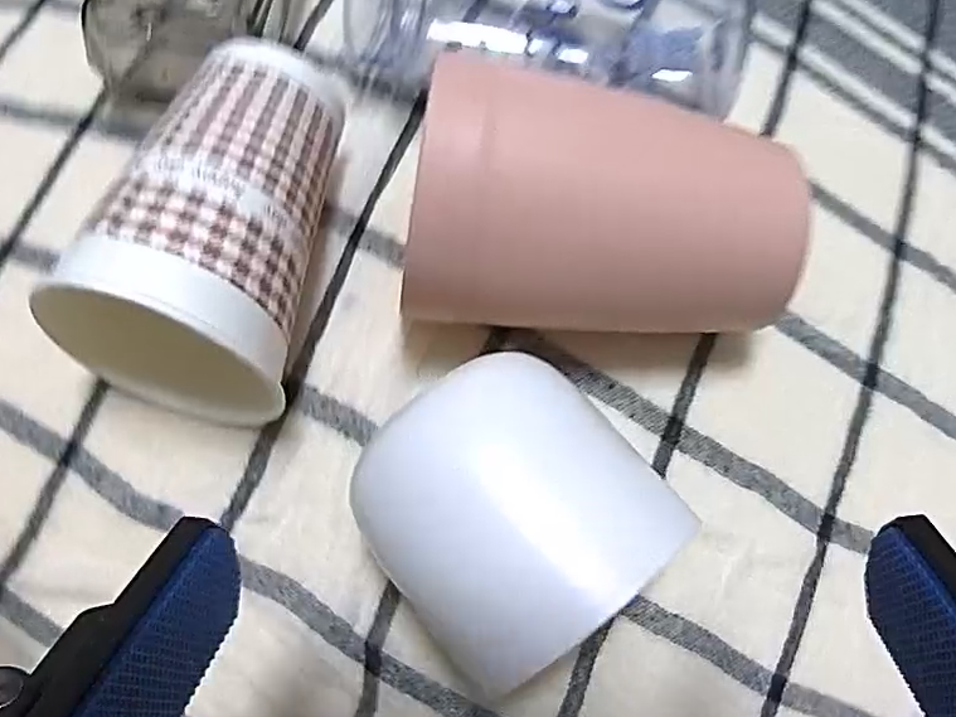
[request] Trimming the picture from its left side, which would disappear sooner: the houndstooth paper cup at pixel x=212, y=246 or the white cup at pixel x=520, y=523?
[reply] the houndstooth paper cup
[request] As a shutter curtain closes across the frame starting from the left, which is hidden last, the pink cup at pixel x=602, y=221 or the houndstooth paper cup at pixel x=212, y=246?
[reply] the pink cup
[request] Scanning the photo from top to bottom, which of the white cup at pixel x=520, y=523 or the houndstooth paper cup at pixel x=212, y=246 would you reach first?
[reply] the houndstooth paper cup
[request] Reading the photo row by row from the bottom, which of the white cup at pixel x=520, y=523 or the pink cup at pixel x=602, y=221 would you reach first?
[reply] the white cup
